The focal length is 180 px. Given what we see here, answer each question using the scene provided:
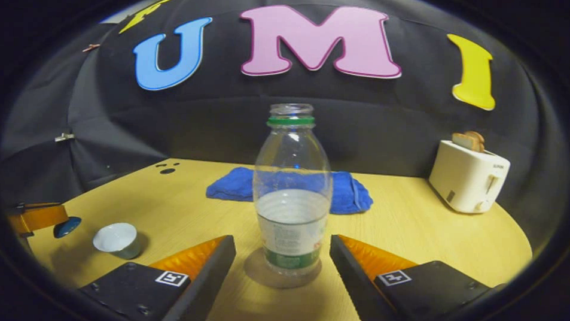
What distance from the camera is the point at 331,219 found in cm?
27.7

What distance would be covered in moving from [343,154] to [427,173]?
30.5 centimetres

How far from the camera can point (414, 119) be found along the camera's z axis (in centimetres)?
36.7

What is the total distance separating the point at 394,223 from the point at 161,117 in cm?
68.8

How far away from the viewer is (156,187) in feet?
1.26

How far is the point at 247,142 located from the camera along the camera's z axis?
1.657ft

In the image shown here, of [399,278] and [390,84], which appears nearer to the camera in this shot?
[399,278]

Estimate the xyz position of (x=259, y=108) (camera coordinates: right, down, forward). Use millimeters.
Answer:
(-63, -152, 446)

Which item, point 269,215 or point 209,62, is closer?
point 269,215

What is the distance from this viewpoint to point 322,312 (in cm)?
11.0

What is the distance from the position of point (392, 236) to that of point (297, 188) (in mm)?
220

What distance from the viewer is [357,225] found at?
0.847 feet

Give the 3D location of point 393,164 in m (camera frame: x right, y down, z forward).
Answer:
(0.312, 0.005, 0.449)

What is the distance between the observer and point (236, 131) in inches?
19.41

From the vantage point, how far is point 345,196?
1.042 ft

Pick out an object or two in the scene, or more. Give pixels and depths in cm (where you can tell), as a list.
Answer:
- coaster (258, 273): 16.6 cm
- towel (234, 185): 36.7 cm
- toaster (468, 176)
- open white teacup (116, 239)
- lid (67, 227)
- table (425, 220): 24.7 cm

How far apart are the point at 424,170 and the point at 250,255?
54.7 cm

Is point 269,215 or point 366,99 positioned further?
point 366,99
